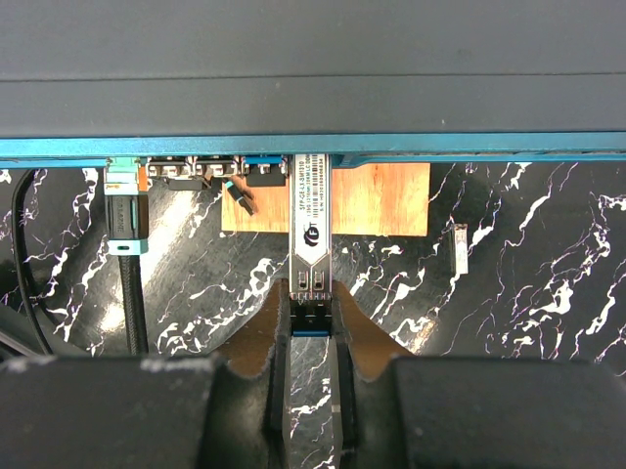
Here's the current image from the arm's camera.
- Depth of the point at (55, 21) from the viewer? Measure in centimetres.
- Around 10.2 cm
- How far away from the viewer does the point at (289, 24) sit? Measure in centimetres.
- Around 10.3 cm
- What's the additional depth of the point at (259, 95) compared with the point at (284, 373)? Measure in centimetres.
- Around 2.2 cm
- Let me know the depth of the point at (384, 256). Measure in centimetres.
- Around 43.0 cm
